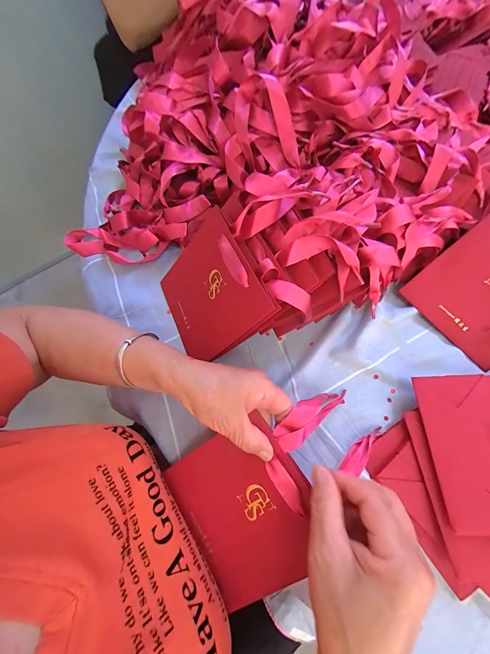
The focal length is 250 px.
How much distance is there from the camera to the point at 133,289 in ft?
1.159

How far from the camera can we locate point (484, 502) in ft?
0.752

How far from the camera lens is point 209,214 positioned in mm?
297

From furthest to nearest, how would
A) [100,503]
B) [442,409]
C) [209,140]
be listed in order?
1. [209,140]
2. [442,409]
3. [100,503]

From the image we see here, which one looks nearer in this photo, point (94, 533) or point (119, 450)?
point (94, 533)

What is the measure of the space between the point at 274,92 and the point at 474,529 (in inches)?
19.89

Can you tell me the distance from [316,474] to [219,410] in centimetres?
9.3

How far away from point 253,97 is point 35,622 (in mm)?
516

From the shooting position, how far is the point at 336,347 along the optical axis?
0.314 m

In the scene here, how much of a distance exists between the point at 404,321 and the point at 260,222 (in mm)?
225

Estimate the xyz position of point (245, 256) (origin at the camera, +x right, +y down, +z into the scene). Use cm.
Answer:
(0.0, -7.4, 26.5)

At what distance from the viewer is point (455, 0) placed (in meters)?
0.494

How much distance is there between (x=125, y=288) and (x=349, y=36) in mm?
445

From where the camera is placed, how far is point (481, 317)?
310mm

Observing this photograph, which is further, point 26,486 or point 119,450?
point 119,450

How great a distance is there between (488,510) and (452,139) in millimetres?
454

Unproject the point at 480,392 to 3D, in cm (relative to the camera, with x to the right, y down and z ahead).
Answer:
(24.5, 6.8, 26.3)

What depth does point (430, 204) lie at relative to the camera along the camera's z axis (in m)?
0.300

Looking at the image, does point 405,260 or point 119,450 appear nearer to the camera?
point 119,450

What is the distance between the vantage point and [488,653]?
219 mm

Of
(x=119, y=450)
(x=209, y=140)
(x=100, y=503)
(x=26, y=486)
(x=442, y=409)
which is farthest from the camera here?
(x=209, y=140)

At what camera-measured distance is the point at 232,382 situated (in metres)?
0.222

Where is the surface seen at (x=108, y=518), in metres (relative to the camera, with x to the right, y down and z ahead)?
(-0.105, 0.148, 0.196)
